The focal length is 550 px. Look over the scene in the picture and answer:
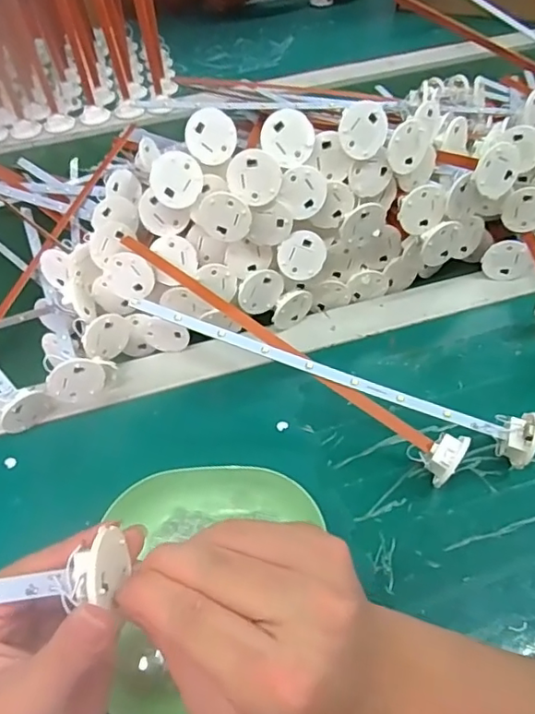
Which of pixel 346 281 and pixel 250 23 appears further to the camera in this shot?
pixel 250 23

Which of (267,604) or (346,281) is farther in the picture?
(346,281)

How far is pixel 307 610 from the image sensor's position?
0.189m

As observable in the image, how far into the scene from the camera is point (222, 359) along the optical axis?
1.470 feet

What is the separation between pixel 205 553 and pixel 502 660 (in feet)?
0.460

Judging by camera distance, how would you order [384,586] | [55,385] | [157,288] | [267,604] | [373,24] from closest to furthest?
[267,604] < [384,586] < [55,385] < [157,288] < [373,24]

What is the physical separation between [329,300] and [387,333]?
5.7 cm

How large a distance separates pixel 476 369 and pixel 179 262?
249 mm

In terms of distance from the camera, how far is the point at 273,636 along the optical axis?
0.186 m

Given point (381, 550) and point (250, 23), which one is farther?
point (250, 23)

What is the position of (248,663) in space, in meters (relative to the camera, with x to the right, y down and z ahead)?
(-0.006, 0.102, 0.183)

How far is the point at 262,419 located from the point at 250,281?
0.105 metres

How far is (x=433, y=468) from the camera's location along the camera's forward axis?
358mm

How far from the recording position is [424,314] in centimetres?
47.0

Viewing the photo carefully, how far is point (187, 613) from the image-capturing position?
0.641 feet

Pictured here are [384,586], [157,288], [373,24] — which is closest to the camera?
[384,586]

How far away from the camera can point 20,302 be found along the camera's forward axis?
1.542 feet

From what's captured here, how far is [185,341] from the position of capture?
1.462 feet

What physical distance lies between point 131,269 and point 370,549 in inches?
10.38

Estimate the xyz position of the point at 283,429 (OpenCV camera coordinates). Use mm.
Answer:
(12, 54, 408)

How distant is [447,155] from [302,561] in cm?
36.7

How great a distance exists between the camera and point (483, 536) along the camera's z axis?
35.2 cm

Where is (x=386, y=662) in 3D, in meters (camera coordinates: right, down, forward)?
(0.049, 0.126, 0.226)
